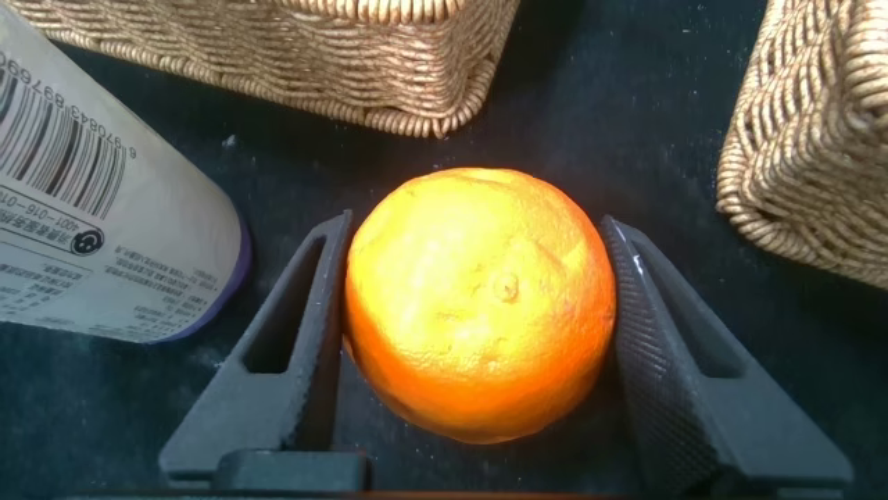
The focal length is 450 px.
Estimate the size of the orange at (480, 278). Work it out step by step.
Physical size ≈ 6.6 cm
Opposite edges: (480, 168), (480, 442)
Size in the image = 442 - 168 = 274 px
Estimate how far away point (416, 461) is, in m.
0.15
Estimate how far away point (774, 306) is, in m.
0.15
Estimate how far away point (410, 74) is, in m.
0.15
